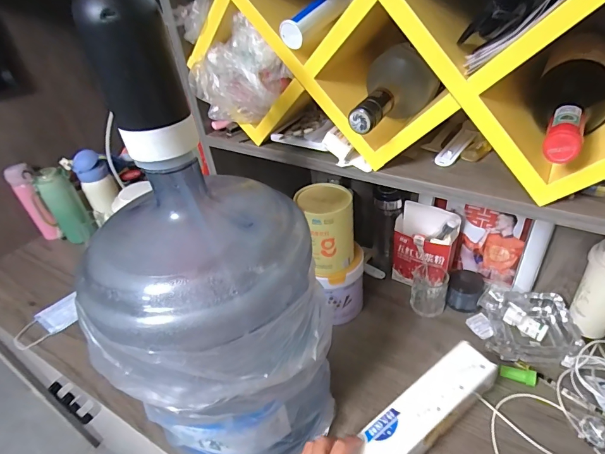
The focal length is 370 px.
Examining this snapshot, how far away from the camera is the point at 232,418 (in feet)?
1.370

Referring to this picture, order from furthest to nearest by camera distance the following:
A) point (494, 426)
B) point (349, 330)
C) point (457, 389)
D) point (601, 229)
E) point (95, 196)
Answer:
point (95, 196), point (349, 330), point (494, 426), point (457, 389), point (601, 229)

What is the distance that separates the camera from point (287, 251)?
0.384m

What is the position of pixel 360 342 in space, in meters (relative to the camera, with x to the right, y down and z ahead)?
(0.112, 0.219, 0.695)

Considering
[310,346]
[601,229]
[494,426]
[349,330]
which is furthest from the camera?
[349,330]

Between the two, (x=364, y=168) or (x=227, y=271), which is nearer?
(x=227, y=271)

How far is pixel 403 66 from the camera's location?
441 mm

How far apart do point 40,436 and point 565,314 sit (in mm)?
1776

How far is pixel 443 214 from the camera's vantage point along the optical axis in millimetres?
704

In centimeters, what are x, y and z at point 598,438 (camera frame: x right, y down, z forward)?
(43.0, 30.7, 50.5)

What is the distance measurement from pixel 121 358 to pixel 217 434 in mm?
181

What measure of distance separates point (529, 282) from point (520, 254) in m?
0.058

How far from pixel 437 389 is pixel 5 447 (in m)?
1.698

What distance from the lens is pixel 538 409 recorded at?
572mm

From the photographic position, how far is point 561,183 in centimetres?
34.1

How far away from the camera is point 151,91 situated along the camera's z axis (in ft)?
1.062

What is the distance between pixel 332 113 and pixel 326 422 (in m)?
0.447

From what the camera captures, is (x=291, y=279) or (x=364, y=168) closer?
(x=291, y=279)

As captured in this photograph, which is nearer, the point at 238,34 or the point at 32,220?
the point at 238,34

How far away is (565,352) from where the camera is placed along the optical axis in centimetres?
61.5

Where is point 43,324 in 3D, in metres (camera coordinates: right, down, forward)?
(-0.558, 0.211, 0.845)

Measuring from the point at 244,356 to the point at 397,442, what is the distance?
0.251 meters

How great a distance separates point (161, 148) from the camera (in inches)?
13.27
